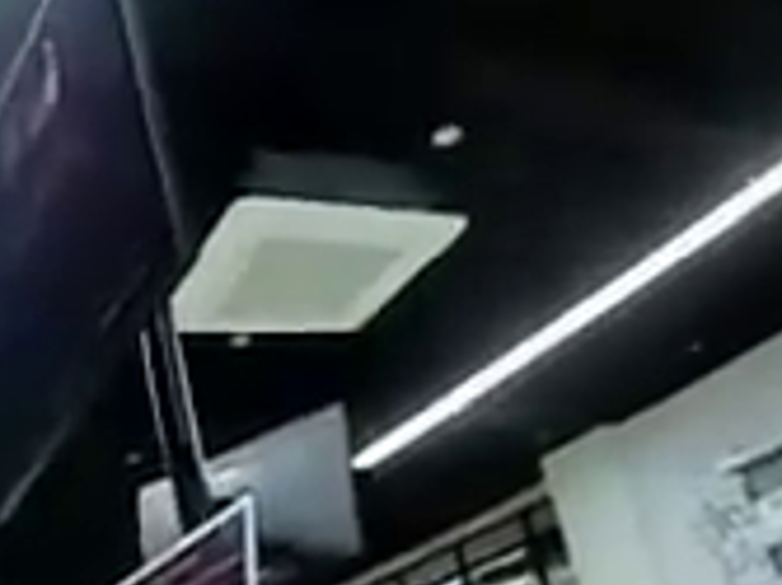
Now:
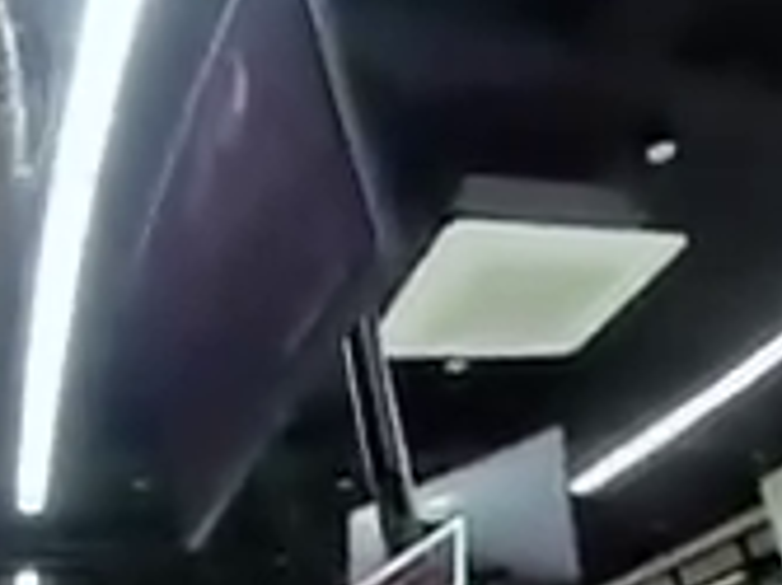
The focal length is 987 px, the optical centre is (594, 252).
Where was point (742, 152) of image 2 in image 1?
[530, 136]
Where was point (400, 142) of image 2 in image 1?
[193, 121]
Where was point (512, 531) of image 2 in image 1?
[297, 506]
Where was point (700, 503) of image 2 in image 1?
[481, 480]
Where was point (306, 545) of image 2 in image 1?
[100, 520]
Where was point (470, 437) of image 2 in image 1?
[251, 412]
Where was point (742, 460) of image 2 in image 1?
[523, 439]
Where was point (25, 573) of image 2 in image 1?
out of view
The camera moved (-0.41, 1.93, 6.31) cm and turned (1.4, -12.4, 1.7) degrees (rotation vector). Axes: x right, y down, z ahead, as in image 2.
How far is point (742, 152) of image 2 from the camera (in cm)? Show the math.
In image 1: (530, 136)
Lens distortion: small
With the camera's turn undone = (530, 136) rotated by (-1.4, 12.4, -1.7) degrees = (742, 158)
Parallax in y = 158 − 152 = 6 px, too small to triangulate
Depth ≈ 331.8 cm
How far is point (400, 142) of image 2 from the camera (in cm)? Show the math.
In image 1: (193, 121)
Lens distortion: too large to triangulate
Depth ≈ 289.4 cm
